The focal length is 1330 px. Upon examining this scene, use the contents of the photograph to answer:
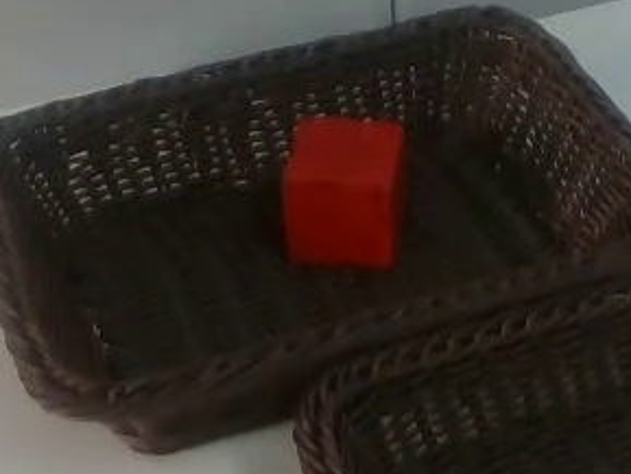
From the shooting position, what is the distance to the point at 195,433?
21.71 inches

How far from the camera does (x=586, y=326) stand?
53.8 centimetres

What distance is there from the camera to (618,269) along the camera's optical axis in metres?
0.548

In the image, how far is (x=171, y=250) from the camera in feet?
2.063

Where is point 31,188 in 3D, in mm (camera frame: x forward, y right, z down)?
(615, -129, -22)

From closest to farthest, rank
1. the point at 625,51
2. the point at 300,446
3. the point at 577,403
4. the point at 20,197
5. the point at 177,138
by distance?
1. the point at 300,446
2. the point at 577,403
3. the point at 20,197
4. the point at 177,138
5. the point at 625,51

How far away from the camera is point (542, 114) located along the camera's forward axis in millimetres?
649

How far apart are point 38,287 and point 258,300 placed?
10.4 centimetres

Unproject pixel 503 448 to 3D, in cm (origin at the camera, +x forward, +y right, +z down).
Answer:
(54.4, 7.7, 8.7)

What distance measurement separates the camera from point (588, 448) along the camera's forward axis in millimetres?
548

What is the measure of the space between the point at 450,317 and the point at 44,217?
20.4cm

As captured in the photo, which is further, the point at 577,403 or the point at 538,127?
the point at 538,127

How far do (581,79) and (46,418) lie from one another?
292mm

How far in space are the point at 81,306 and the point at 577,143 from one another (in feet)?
0.789

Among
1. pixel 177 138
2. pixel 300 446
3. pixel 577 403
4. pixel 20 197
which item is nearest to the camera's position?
pixel 300 446

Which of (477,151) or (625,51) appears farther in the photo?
(625,51)

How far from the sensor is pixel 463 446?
1.773ft

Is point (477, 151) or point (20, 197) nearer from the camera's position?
point (20, 197)

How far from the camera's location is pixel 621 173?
59.5 cm

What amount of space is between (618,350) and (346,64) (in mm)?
202

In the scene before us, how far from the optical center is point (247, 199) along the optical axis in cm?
65.3

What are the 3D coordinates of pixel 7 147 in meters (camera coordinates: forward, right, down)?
(0.607, -0.137, -0.040)

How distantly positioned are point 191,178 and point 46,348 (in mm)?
161
